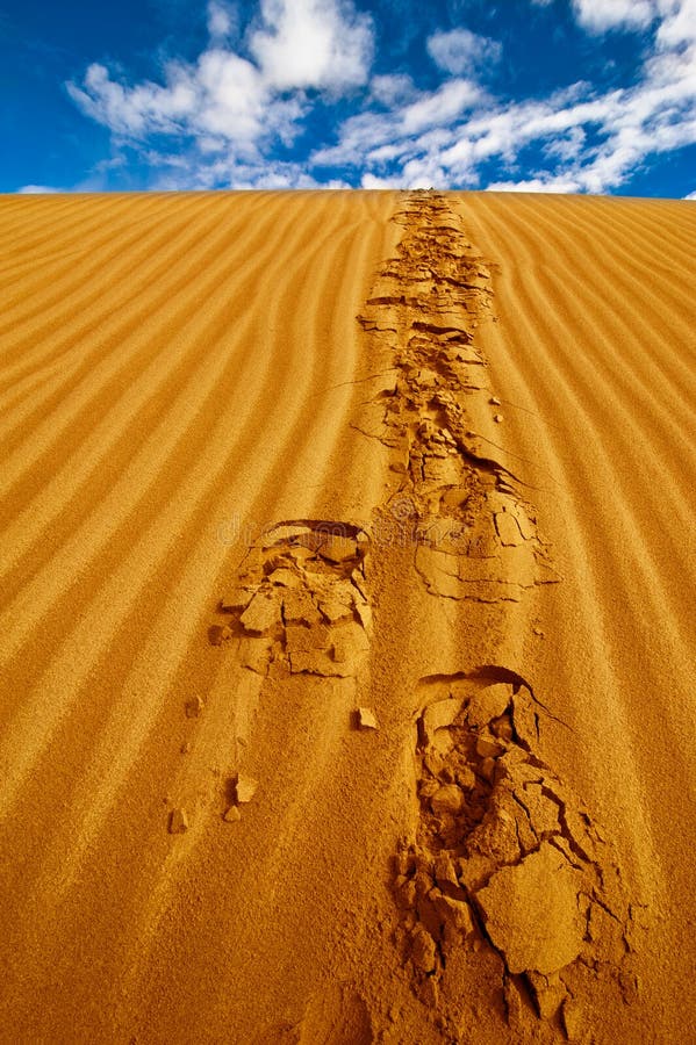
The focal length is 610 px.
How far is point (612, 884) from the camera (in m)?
0.576
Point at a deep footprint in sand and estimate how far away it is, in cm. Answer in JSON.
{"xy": [506, 857], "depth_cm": 57.9}
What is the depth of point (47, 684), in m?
0.749
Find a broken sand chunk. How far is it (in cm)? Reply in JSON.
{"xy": [535, 912], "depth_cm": 54.8}
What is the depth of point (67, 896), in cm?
58.5
